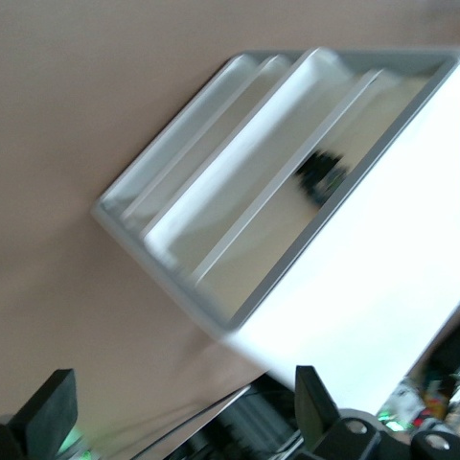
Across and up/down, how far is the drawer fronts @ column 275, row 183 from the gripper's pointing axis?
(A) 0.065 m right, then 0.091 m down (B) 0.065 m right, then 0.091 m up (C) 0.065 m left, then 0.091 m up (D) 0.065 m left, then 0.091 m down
B
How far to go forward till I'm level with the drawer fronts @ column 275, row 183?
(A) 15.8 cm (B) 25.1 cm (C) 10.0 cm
A
